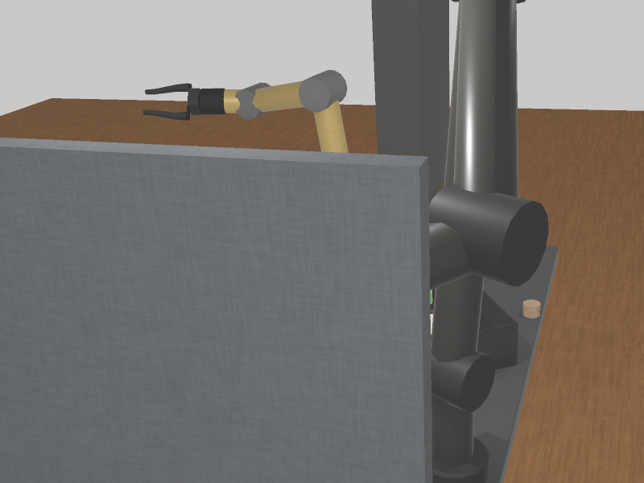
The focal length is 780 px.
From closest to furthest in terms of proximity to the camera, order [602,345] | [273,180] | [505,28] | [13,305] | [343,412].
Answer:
[273,180], [343,412], [13,305], [505,28], [602,345]

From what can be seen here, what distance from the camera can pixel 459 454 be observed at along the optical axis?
3.157ft

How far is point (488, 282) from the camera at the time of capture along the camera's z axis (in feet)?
4.92

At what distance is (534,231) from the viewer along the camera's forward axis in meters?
0.63

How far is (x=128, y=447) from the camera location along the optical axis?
1.944 ft

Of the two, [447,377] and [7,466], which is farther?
[447,377]

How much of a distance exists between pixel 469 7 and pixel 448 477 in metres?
0.55

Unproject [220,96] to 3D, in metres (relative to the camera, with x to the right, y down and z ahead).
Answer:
(-0.232, -0.334, 1.787)

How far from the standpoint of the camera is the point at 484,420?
1.10m

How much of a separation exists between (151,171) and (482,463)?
65.5 centimetres

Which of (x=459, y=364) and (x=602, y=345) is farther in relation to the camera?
(x=602, y=345)

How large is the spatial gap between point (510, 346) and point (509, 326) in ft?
0.12

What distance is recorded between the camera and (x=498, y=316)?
125.7 cm

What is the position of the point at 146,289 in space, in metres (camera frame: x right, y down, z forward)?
(-0.118, 0.032, 0.524)

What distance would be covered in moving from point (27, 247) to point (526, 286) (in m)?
1.10

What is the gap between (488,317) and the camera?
4.261 ft

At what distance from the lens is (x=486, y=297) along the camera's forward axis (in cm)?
129.2

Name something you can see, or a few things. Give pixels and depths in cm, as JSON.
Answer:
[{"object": "cylinder", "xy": [531, 308], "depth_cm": 135.6}]
